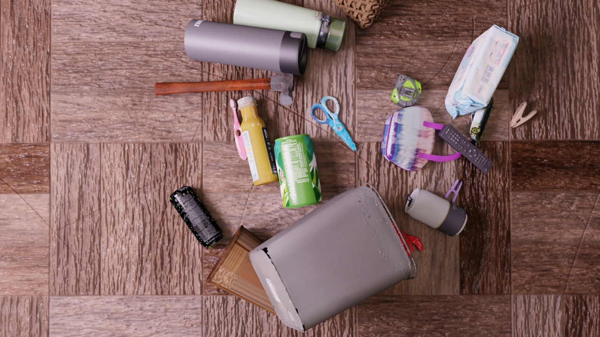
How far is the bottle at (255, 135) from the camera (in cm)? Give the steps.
Edge pixels: (245, 96), (266, 183)
True size parallel to the image plane ≈ 18.9 cm
Apparent size = √((266 - 245)² + (183 - 96)²) = 89 px
Focal length ≈ 430 px
Distance = focal length · true size / apparent size = 430 · 18.9 / 89 = 91.3 cm
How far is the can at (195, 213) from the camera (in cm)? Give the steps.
Edge pixels: (177, 189), (215, 242)
True size parallel to the image plane ≈ 13.8 cm
Apparent size = √((215 - 177)² + (242 - 189)²) = 65 px
Distance = focal length · true size / apparent size = 430 · 13.8 / 65 = 91.3 cm
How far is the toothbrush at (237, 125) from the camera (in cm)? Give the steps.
Edge pixels: (230, 99), (243, 159)
True size parallel to the image plane ≈ 13.5 cm
Apparent size = √((243 - 230)² + (159 - 99)²) = 61 px
Distance = focal length · true size / apparent size = 430 · 13.5 / 61 = 95.2 cm
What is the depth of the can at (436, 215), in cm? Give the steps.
Edge pixels: (408, 197), (465, 226)
True size parallel to the image plane ≈ 13.4 cm
Apparent size = √((465 - 408)² + (226 - 197)²) = 64 px
Distance = focal length · true size / apparent size = 430 · 13.4 / 64 = 90.0 cm
